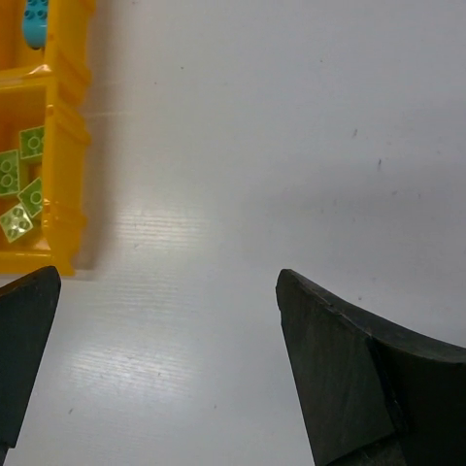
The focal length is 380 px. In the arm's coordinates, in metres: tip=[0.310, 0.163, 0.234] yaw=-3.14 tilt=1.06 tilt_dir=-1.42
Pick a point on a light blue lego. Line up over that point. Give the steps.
Light blue lego: at (39, 31)
Going straight down, the gripper lands at: (234, 287)
Error right in the image ≈ -0.193 m
Error up in the image ≈ 0.265 m
Image right, in the arm's axes = (cos(yaw), sin(yaw)) = (cos(-3.14), sin(-3.14)) = (-1.000, -0.002)
Image up, in the arm's axes = (-sin(yaw), cos(yaw)) = (0.002, -1.000)
Move = error right · image right + error up · image up = -0.193 · (-1.000, -0.002) + 0.265 · (0.002, -1.000) = (0.194, -0.265) m
Goal = tip + move = (0.310, 0.163) + (0.194, -0.265) = (0.504, -0.102) m
Distance to move = √(0.194² + (-0.265)²) = 0.328 m
Lined up before the move (within 0.02 m)? 0.328 ≥ 0.02, so no
